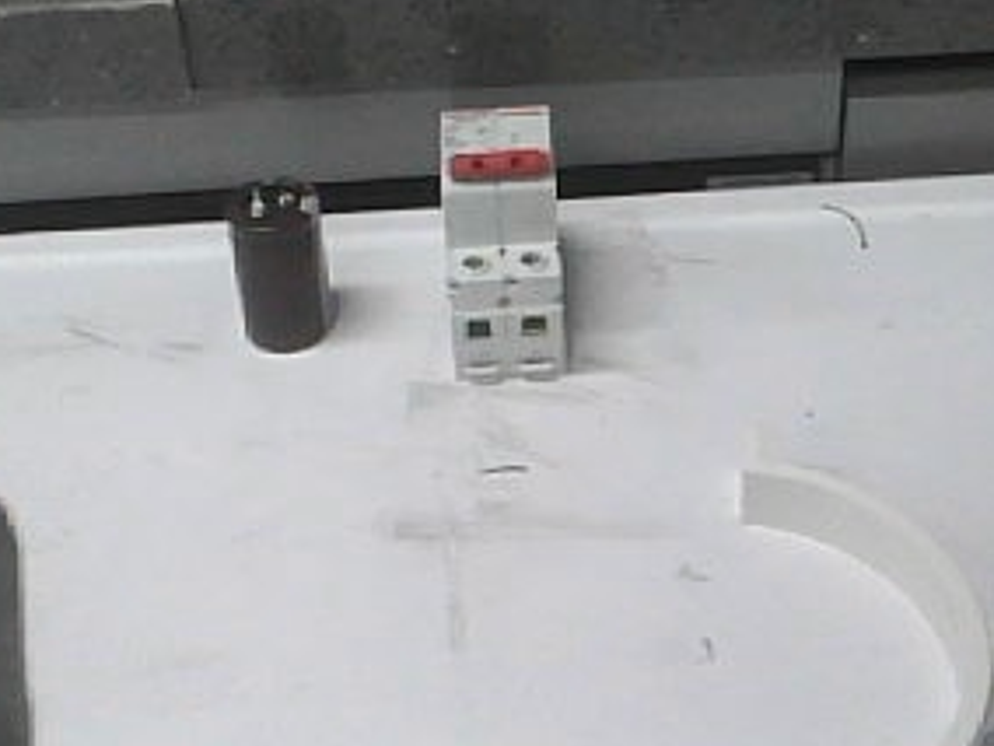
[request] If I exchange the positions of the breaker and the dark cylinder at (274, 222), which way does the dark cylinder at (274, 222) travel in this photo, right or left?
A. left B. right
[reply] B
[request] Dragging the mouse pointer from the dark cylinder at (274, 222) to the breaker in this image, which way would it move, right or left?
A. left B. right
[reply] B
